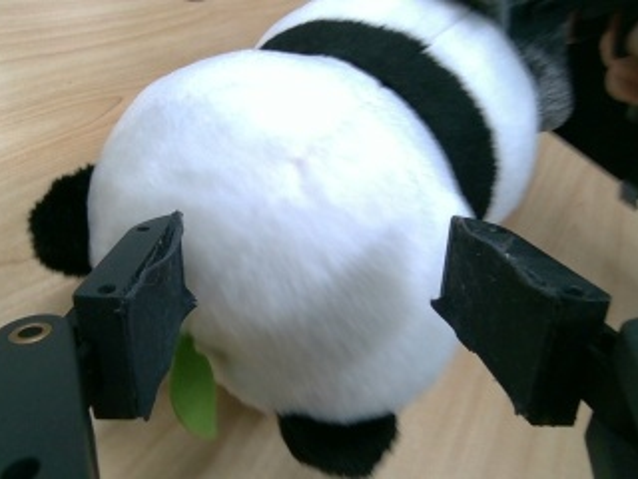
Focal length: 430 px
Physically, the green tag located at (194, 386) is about 1.0 inches in length.
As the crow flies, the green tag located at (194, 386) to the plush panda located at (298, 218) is 2.3 inches.
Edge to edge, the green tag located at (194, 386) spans 0.5 inches.
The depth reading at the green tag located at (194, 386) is 5.1 inches.
